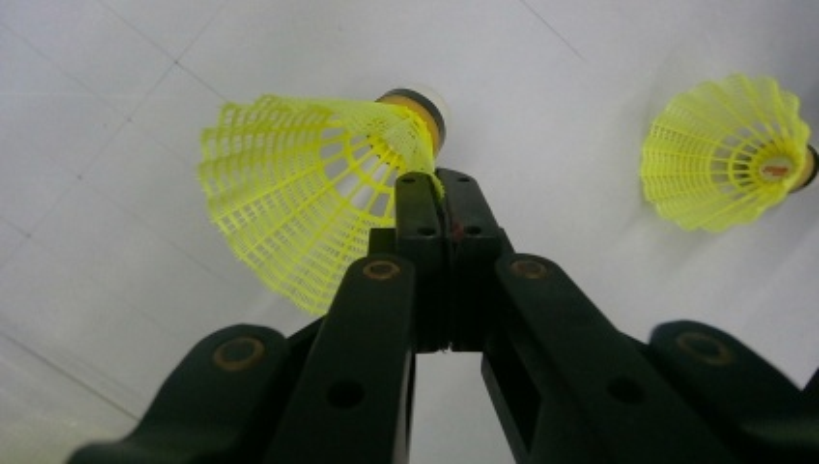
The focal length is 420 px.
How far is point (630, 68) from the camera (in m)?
0.20
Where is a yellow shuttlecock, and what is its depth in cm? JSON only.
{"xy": [729, 157], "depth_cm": 20.5}
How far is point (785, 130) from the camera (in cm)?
17.7
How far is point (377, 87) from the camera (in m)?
0.18
